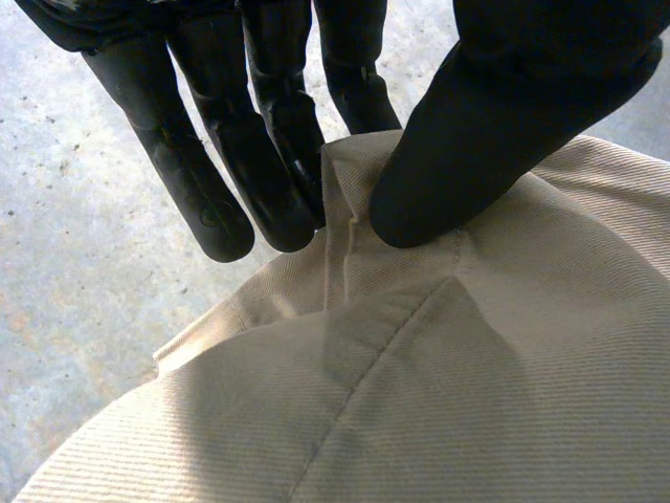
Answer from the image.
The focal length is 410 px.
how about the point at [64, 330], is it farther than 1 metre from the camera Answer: no
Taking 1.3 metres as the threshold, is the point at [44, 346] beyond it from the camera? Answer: no
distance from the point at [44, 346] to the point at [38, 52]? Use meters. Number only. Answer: 0.501
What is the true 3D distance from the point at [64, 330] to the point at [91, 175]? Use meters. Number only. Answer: 0.253
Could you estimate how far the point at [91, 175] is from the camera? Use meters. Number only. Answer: 0.674
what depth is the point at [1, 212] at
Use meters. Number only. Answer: 0.629
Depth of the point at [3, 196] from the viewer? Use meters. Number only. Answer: 0.635
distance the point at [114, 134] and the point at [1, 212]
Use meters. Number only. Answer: 0.208
